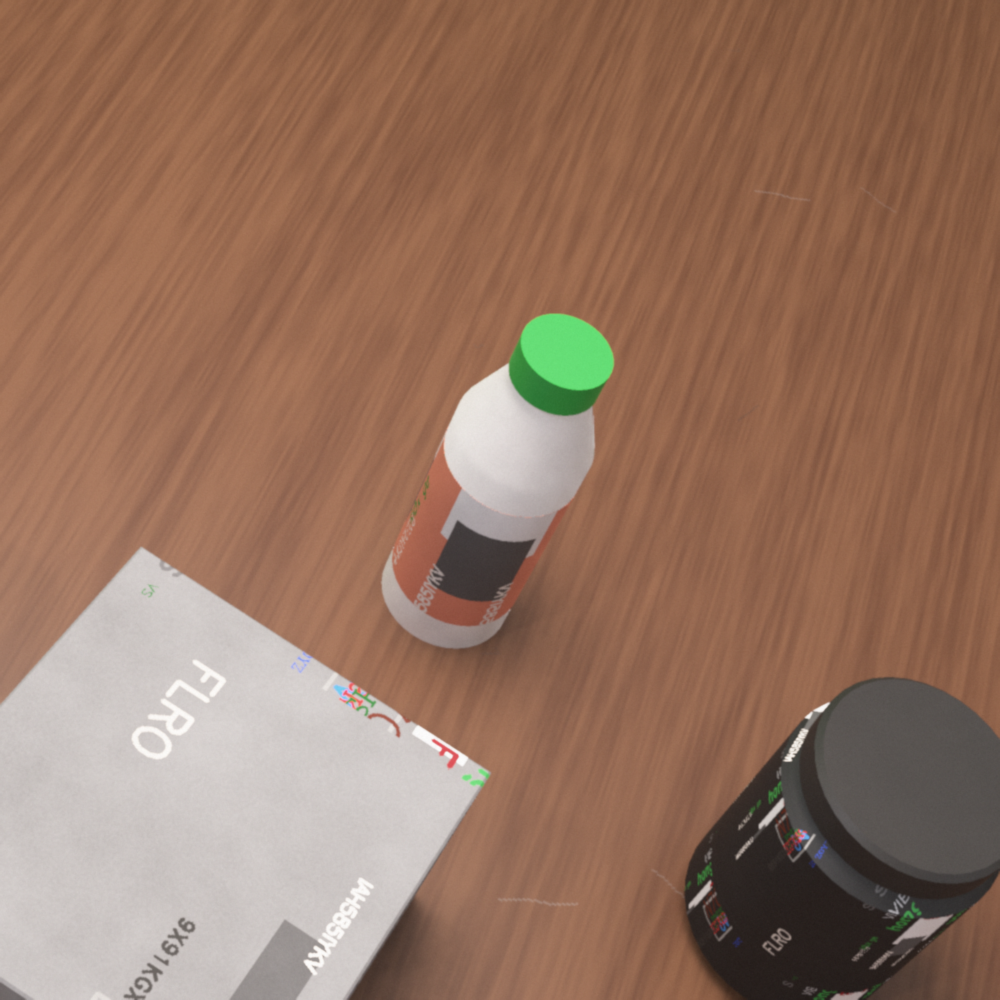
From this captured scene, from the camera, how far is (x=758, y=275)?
2.835 ft

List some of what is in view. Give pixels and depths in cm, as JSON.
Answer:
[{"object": "jar", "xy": [850, 845], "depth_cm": 58.0}]

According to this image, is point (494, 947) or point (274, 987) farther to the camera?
point (494, 947)

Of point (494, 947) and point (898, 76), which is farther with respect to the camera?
point (898, 76)

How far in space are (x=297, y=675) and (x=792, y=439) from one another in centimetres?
30.6

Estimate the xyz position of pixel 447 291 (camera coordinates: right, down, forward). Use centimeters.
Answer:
(-2.1, -8.4, 80.2)

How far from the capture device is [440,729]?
2.232 ft

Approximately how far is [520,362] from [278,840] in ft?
0.54

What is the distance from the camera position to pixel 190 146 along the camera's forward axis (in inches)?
31.76

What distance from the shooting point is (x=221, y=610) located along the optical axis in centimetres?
58.0

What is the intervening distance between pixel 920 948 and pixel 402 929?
16.2 cm

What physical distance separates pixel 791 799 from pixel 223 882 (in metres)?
0.18

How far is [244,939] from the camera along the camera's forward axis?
52.3 cm

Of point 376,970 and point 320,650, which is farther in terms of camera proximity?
point 320,650

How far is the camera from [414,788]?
56.5 centimetres

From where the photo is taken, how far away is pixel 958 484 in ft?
2.71

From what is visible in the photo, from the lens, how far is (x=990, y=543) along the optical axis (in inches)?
31.94

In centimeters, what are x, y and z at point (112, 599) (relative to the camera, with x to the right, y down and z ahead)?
(-11.1, 2.9, 57.1)
